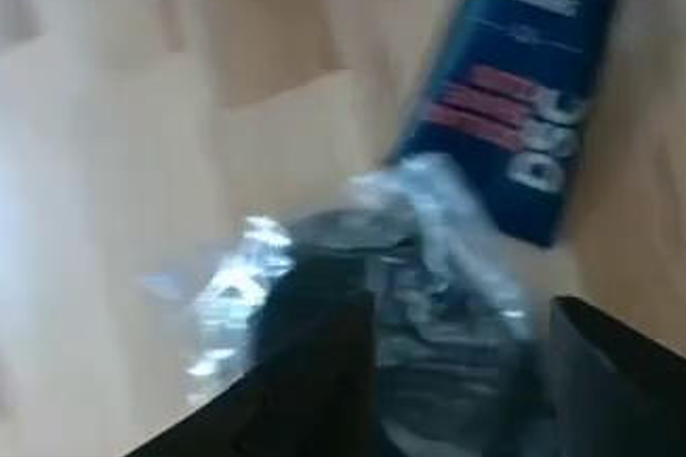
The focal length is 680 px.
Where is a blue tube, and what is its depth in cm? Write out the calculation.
Pixel: (503, 108)
Edge pixels: (465, 0), (604, 41)
Span in pixels = sqrt((604 - 465)^2 + (41 - 0)^2) = 145 px
Physical span: about 3.3 cm
Distance from the camera = focal length * physical span / span in pixels = 680 * 3.3 / 145 = 15.5 cm
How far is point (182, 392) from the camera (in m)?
0.20
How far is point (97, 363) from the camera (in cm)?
20.5
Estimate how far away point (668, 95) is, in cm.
16.1
